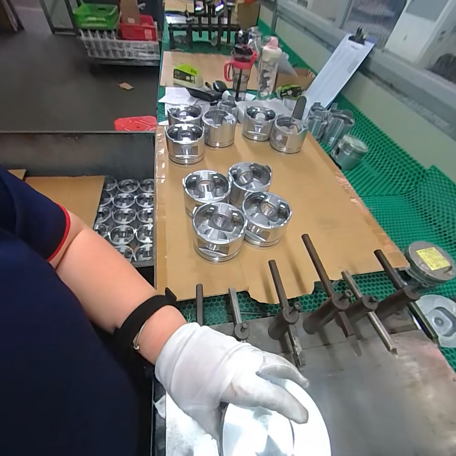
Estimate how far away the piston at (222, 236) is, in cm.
45.5
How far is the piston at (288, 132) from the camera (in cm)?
71.9
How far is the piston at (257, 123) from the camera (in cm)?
76.3
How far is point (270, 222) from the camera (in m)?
0.45
